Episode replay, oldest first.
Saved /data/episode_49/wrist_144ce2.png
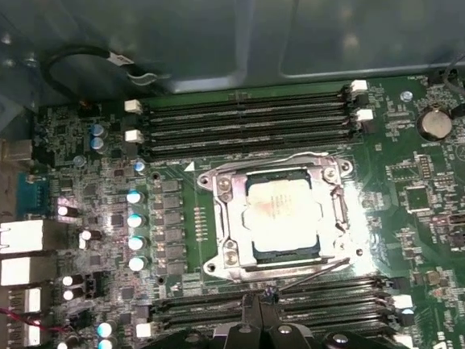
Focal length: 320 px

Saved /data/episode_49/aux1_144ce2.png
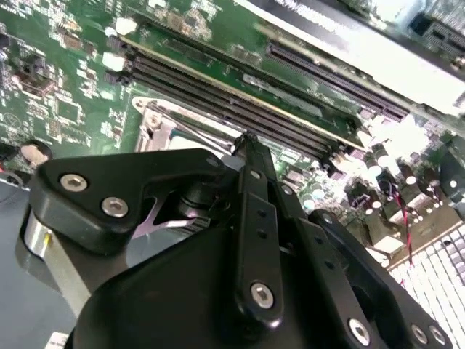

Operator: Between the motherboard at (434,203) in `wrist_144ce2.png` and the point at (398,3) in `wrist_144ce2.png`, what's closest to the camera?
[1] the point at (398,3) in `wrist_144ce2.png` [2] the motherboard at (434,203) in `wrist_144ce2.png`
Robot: 1
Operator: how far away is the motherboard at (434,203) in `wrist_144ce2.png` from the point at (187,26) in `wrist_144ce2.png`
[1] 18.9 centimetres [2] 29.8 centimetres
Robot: 1
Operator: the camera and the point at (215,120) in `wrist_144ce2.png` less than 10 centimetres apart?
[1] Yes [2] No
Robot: 2
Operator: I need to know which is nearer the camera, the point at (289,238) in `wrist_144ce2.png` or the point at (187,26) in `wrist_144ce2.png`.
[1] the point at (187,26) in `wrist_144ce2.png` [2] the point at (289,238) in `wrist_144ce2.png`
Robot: 1
